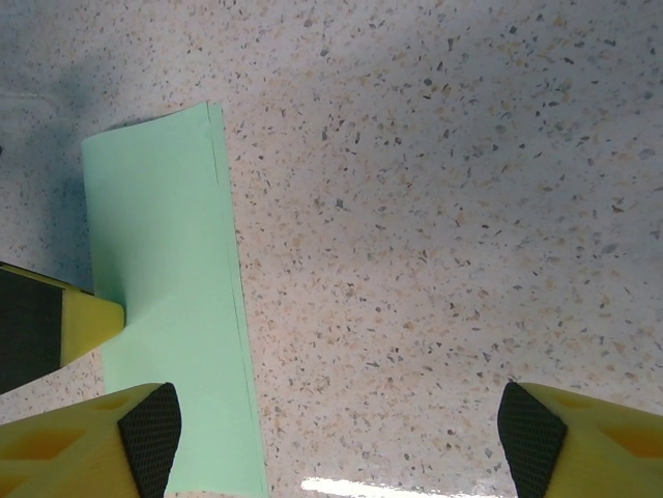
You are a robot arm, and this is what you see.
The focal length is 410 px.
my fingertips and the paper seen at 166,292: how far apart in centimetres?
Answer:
16.0
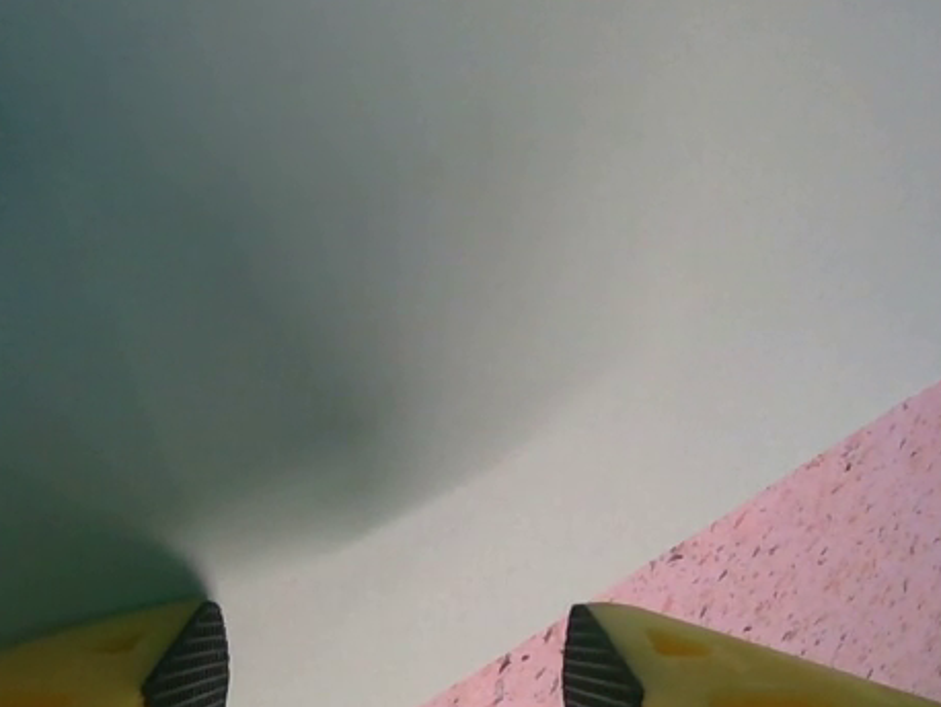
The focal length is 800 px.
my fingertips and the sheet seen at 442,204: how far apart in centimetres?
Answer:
5.1
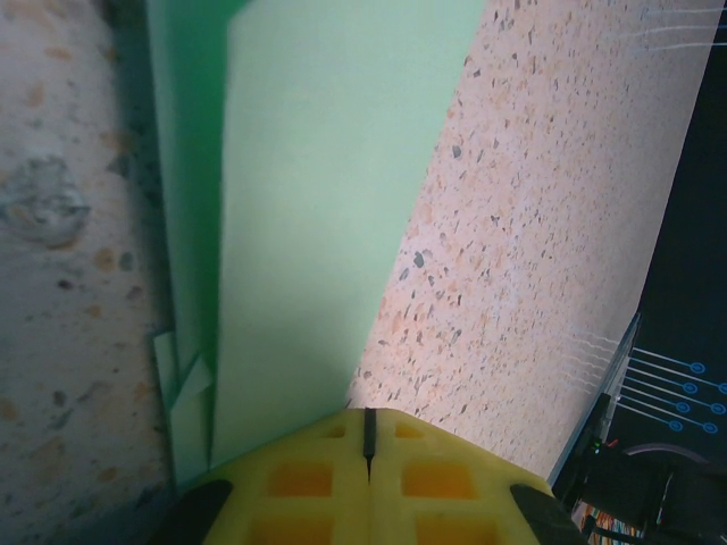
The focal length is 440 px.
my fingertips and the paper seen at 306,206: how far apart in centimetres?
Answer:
5.3
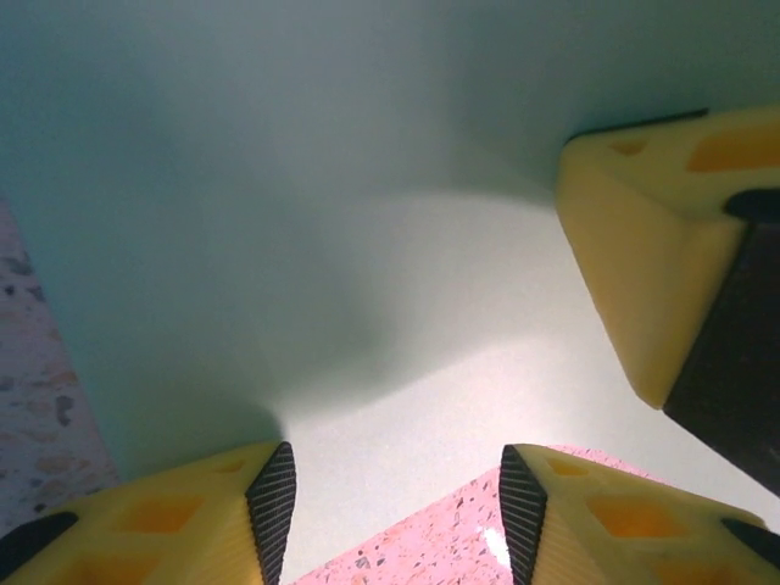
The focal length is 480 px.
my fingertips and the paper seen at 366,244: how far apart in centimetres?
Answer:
4.4
